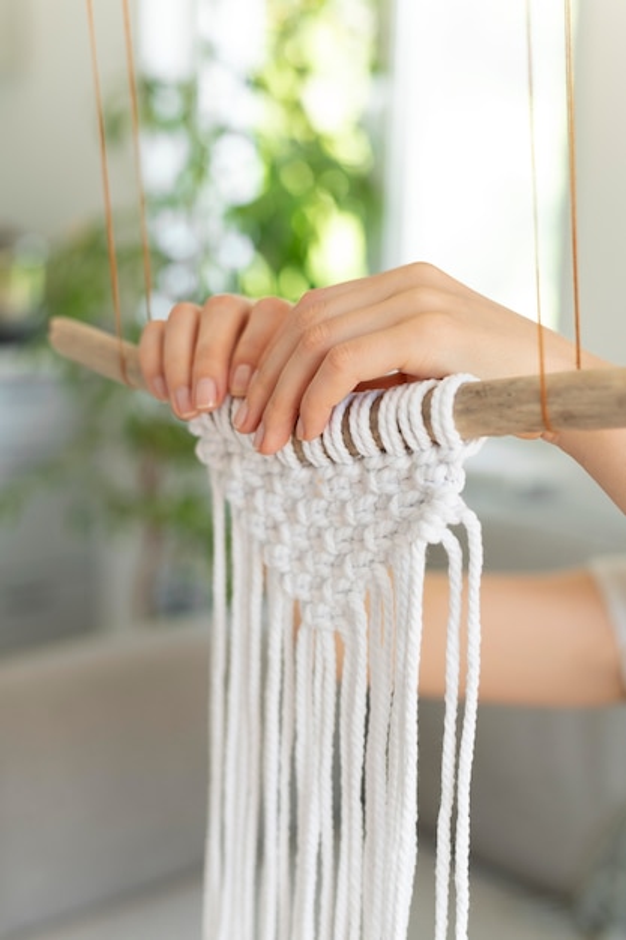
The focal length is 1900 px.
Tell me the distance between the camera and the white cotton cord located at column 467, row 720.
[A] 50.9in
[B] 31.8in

[B] 31.8in

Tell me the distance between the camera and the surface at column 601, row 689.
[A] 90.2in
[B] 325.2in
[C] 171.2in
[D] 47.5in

[D] 47.5in

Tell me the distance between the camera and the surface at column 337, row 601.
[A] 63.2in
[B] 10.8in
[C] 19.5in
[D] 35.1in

[D] 35.1in

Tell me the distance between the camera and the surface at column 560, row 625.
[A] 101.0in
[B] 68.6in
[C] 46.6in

[C] 46.6in

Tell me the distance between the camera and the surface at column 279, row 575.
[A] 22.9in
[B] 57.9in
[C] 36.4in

[C] 36.4in

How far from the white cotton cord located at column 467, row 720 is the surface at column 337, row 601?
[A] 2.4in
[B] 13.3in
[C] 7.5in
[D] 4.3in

[D] 4.3in

